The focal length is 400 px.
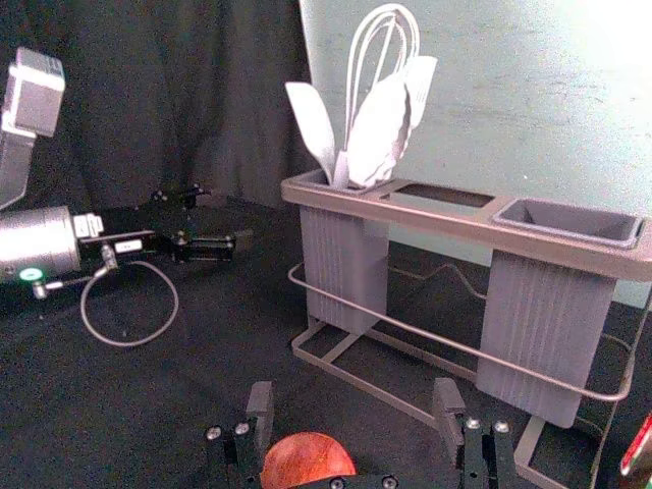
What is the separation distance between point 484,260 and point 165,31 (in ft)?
2.665

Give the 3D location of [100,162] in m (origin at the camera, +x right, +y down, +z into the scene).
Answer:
(-0.435, -0.161, 0.770)

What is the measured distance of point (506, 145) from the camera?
29.43 inches

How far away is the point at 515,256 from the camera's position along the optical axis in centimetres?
21.7

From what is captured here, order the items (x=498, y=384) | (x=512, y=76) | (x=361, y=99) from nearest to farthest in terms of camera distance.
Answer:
(x=498, y=384) < (x=512, y=76) < (x=361, y=99)

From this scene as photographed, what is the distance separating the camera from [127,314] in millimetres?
442

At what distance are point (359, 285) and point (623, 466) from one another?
19.4cm

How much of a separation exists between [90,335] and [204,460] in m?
0.215

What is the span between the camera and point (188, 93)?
2.860 feet

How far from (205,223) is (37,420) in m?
0.399

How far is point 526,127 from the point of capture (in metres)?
0.715

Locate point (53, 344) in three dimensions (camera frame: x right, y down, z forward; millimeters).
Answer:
(-273, 100, 399)

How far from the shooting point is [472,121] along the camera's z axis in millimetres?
773

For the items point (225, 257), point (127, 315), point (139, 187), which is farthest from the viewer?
point (139, 187)

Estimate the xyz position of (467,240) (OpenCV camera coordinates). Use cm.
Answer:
(7.9, -0.3, 22.4)

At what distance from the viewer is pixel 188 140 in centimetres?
91.4

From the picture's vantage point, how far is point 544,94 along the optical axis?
0.678m

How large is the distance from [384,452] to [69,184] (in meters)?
0.705

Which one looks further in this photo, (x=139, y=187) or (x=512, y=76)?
(x=139, y=187)

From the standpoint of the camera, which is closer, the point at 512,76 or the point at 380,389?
the point at 380,389

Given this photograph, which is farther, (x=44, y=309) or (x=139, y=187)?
(x=139, y=187)

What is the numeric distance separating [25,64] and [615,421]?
0.475m

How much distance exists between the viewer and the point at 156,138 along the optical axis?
2.770ft
